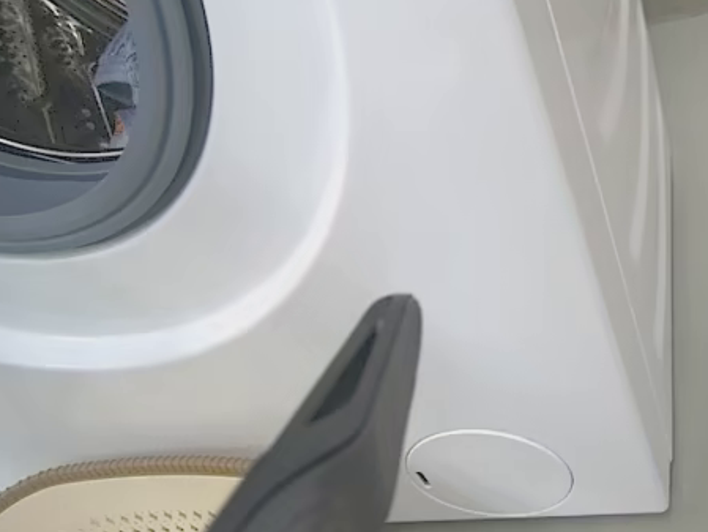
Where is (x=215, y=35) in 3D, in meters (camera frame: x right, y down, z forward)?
(-0.056, -0.095, 0.332)

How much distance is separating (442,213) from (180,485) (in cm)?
28.2

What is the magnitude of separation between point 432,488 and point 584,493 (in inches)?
3.73

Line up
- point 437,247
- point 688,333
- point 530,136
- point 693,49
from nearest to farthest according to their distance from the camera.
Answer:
1. point 530,136
2. point 437,247
3. point 688,333
4. point 693,49

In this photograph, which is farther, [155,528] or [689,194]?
[689,194]

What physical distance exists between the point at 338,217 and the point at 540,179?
0.317 feet

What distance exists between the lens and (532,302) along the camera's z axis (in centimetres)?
36.1

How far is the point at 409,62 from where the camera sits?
0.292 metres

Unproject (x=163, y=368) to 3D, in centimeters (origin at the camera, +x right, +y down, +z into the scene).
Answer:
(-10.3, 5.7, 47.9)

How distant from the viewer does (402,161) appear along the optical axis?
0.326 metres

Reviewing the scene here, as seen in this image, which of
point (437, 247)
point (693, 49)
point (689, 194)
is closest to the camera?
point (437, 247)

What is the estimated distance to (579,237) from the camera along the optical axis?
0.327 metres

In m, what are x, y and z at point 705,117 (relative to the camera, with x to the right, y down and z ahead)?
(0.365, -0.153, 0.741)

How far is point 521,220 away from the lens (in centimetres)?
32.9

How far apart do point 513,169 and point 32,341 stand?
0.332 metres

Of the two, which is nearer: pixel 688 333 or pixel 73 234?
pixel 73 234

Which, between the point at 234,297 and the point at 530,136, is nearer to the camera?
the point at 530,136

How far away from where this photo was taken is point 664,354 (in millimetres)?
498

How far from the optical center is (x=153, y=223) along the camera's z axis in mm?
426

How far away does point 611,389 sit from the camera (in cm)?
38.8

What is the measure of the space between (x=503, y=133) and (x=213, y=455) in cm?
31.9

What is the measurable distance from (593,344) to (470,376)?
72 millimetres

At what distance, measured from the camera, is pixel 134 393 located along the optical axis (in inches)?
19.78
